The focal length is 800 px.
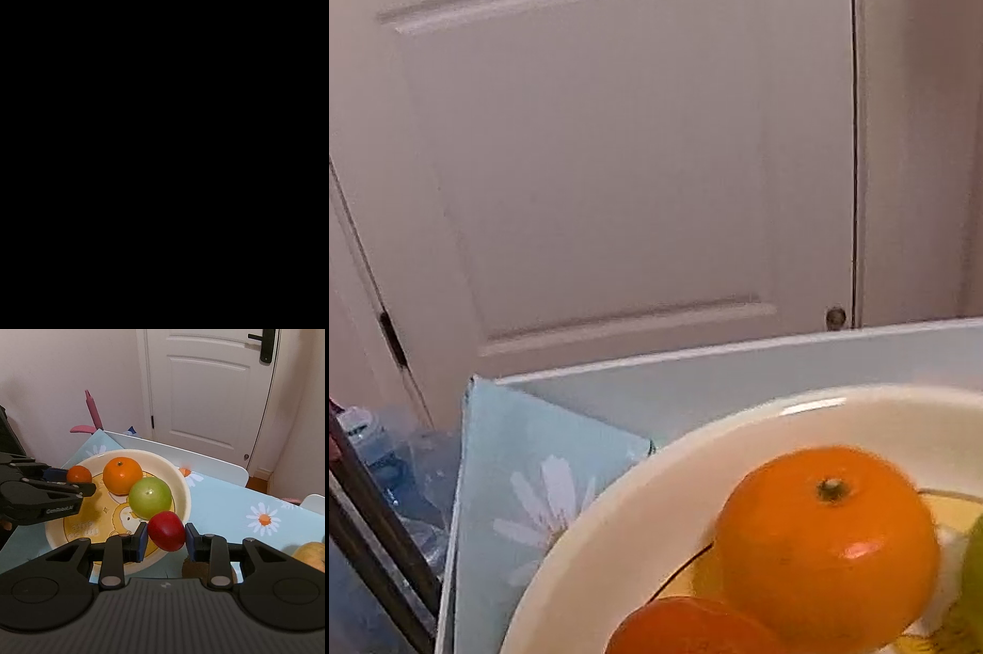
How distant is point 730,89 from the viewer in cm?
107.1

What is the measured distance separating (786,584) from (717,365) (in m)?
0.09

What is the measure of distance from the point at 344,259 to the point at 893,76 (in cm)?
84.9

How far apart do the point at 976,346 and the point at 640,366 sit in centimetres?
11.2

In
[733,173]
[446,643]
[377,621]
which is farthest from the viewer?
[733,173]

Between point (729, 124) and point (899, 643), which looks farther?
point (729, 124)

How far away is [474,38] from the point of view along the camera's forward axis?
1.00 m

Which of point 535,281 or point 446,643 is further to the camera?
point 535,281

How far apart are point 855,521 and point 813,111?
996mm

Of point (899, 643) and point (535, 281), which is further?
point (535, 281)

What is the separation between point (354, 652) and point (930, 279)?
103.0cm

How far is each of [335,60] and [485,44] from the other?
210 mm

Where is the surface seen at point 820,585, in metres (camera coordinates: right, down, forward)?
(0.038, 0.058, 0.172)

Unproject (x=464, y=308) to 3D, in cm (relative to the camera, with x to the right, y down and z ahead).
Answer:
(-30.4, -3.7, 125.3)

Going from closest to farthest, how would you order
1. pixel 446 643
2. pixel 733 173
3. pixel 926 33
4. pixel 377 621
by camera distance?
pixel 446 643, pixel 377 621, pixel 926 33, pixel 733 173

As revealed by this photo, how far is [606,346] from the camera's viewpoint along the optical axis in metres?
1.32

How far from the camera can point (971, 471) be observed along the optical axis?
224 mm

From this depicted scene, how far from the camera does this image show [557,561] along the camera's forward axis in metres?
0.20

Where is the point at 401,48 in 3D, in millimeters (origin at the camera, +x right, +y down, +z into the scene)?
(-341, -390, 999)

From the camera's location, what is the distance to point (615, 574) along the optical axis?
20.5 cm

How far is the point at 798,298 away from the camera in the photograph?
128.4 cm

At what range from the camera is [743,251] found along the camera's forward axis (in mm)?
1225

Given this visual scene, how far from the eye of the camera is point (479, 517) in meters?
0.20
